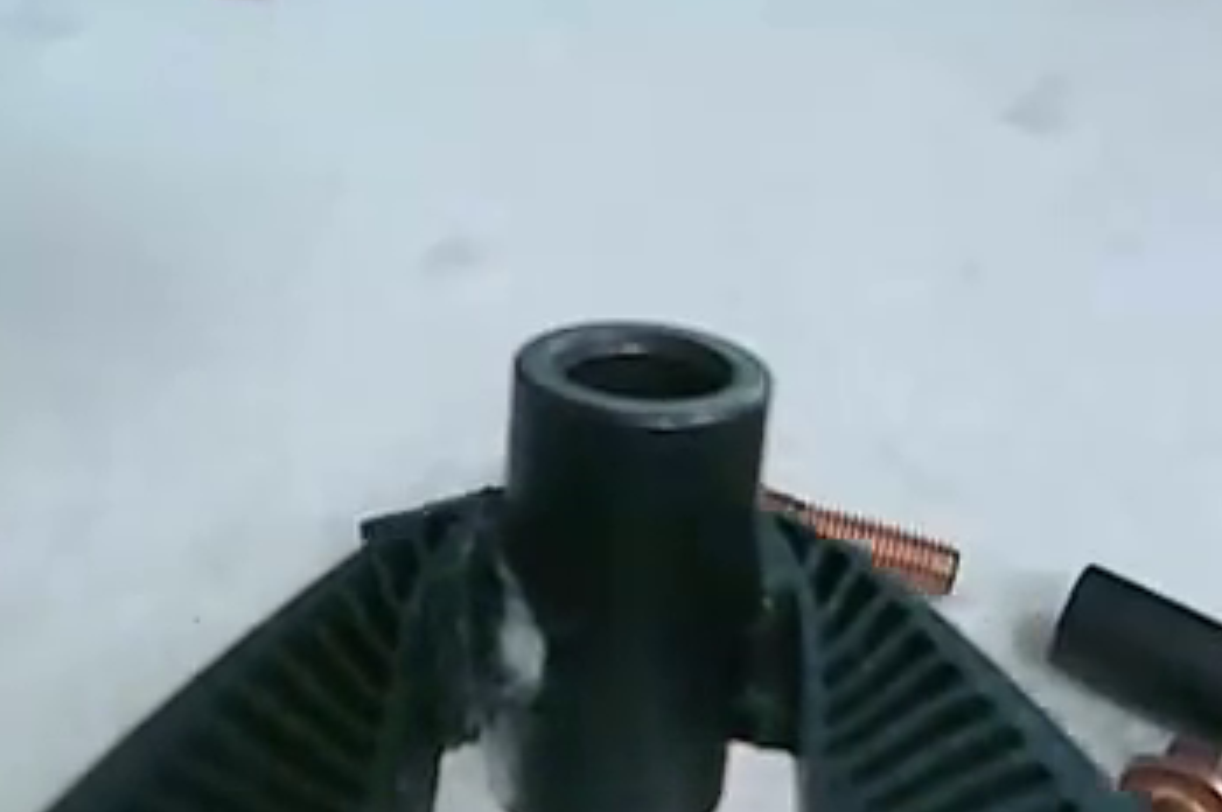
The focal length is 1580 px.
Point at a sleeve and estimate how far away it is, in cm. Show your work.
Location: (635, 442)
Edge pixels: (512, 581), (760, 591)
Span in pixels = sqrt((760 - 512)**2 + (591 - 581)**2) = 248 px
Actual span ~ 2.0 cm
Depth = focal length * actual span / span in pixels = 1580 * 2.0 / 248 = 12.7 cm
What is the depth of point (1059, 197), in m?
0.356
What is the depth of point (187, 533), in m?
0.271
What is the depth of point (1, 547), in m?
0.267
